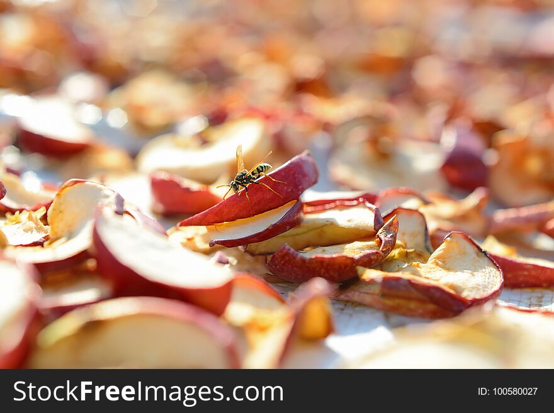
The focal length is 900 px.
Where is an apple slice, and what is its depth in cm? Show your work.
Location: (136, 336)
Opposite edges: (38, 338), (232, 336)
Span in pixels = sqrt((232 - 38)^2 + (338 - 336)^2) = 194 px
Actual span ≈ 4.3 cm
Depth = focal length * actual span / span in pixels = 900 * 4.3 / 194 = 19.9 cm
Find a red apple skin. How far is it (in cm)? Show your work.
Location: (263, 196)
Opposite edges: (179, 225), (316, 167)
Span in pixels = sqrt((316 - 179)^2 + (225 - 167)^2) = 149 px
Actual span ≈ 4.3 cm
Depth = focal length * actual span / span in pixels = 900 * 4.3 / 149 = 26.0 cm
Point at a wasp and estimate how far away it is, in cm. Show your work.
Location: (249, 175)
Opposite edges: (217, 187), (271, 168)
Span in pixels = sqrt((271 - 217)^2 + (187 - 168)^2) = 57 px
Actual span ≈ 1.7 cm
Depth = focal length * actual span / span in pixels = 900 * 1.7 / 57 = 26.8 cm
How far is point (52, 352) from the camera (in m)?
0.199
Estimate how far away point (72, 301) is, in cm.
21.3
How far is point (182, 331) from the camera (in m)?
0.199
